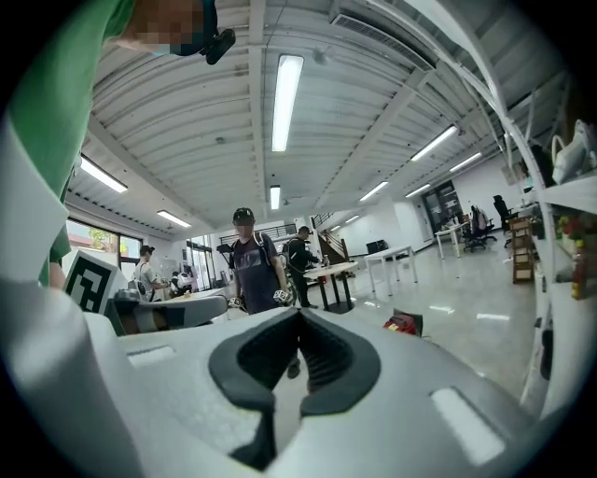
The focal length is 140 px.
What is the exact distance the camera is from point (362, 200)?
176.40 inches

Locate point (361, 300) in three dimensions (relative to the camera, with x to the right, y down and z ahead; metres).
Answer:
(1.166, 1.160, 2.404)

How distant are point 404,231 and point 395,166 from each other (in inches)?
102.03

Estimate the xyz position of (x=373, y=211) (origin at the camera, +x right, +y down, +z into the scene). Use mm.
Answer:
(3048, -1130, 5350)

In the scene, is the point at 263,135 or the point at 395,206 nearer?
the point at 263,135

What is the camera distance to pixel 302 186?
3.650 m

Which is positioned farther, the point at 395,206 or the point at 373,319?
the point at 395,206

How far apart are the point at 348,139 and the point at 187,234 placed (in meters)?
5.167

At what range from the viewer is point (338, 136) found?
6.902ft

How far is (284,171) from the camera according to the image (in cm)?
281.2

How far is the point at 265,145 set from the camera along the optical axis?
6.549ft

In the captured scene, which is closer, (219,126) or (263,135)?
(219,126)

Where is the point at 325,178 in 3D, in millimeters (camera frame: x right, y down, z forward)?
(665, -1578, 3487)

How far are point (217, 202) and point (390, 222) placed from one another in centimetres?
585.4

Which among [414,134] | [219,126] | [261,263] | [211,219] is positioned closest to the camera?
[261,263]

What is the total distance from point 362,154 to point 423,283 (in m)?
2.764

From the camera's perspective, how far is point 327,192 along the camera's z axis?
407.1 centimetres

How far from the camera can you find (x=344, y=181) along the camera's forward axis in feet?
12.544

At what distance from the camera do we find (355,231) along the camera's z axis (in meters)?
5.890

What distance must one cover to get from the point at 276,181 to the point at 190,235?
3.359 metres

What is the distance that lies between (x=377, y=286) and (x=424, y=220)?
4.217 meters

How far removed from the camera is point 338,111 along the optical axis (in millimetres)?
1581

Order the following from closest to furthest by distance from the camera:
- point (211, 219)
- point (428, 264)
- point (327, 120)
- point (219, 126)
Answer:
point (219, 126) → point (327, 120) → point (428, 264) → point (211, 219)
